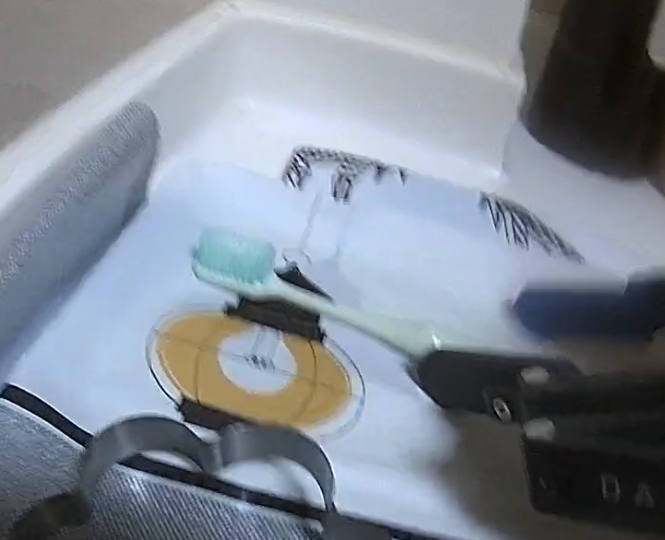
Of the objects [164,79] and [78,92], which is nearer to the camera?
[78,92]

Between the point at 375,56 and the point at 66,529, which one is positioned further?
the point at 375,56

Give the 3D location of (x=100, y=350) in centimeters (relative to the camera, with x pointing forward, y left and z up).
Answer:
(18.7, 6.5, -2.2)

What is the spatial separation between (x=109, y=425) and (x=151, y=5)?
0.171 metres

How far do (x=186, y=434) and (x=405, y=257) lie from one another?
4.73 inches

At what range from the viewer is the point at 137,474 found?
6.34 inches

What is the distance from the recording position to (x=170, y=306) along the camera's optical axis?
0.212m

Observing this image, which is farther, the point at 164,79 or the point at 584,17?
the point at 584,17

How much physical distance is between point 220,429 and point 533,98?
0.320 metres

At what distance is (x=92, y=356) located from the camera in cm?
18.4

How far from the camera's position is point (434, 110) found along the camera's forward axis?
340mm

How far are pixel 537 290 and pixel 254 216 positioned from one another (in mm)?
109

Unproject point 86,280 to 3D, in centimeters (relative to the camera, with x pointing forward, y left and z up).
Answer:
(20.6, 7.6, -0.2)

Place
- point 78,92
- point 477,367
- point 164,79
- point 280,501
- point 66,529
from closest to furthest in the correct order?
point 66,529
point 280,501
point 477,367
point 78,92
point 164,79

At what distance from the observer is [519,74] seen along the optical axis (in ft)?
1.089

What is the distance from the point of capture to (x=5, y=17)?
167 mm

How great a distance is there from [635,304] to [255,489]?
0.427 feet

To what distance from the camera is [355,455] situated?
0.184 meters

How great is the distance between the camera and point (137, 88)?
0.237m

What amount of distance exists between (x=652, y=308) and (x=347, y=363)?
9.9 centimetres

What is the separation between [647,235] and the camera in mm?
347

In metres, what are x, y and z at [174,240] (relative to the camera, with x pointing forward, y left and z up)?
(0.238, 0.055, 0.011)

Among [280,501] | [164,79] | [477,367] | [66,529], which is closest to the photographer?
[66,529]
